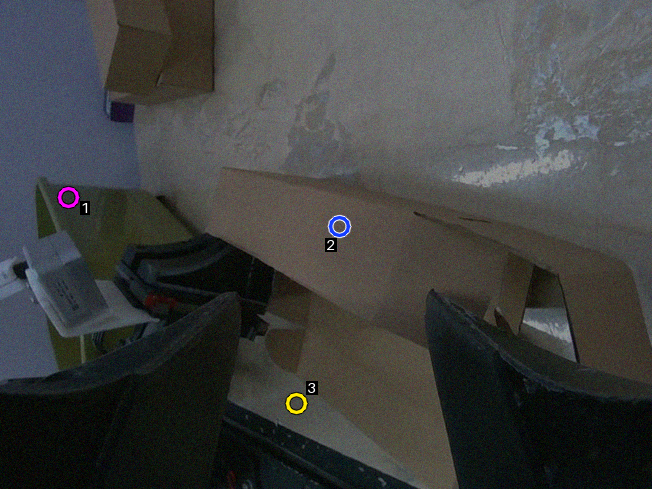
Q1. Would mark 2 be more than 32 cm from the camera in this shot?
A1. no

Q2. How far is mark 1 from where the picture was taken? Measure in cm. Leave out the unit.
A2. 52.8

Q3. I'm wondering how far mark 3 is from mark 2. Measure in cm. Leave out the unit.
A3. 28.3

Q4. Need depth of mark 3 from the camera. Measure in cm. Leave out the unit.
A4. 41.4

